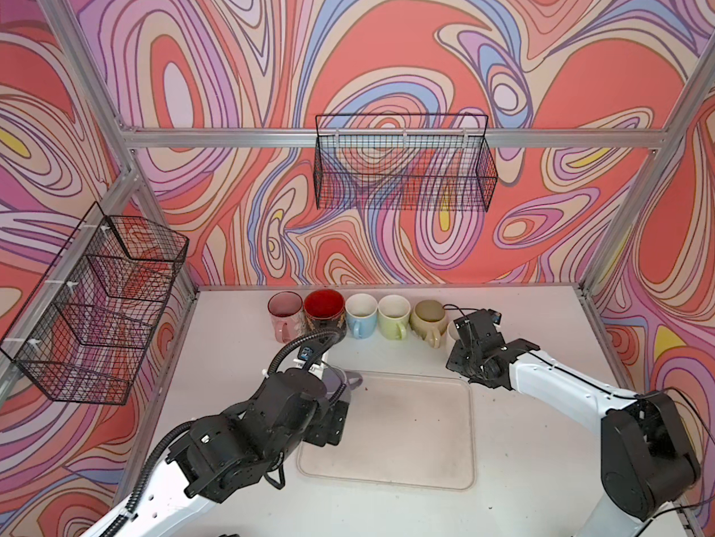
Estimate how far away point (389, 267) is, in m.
1.222
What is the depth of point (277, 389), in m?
0.468
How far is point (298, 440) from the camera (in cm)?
54.7
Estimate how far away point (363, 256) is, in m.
1.191
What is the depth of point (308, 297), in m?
1.051
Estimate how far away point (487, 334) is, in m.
0.731
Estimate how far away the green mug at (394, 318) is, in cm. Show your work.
Actual size ~ 11.9 cm
Edge pixels: (394, 295), (394, 342)
Size in pixels = 342 - 295 = 47 px
Focal length ~ 420 px
Depth = focal length * actual size / size in pixels = 420 * 11.9 / 47 = 106.3 cm
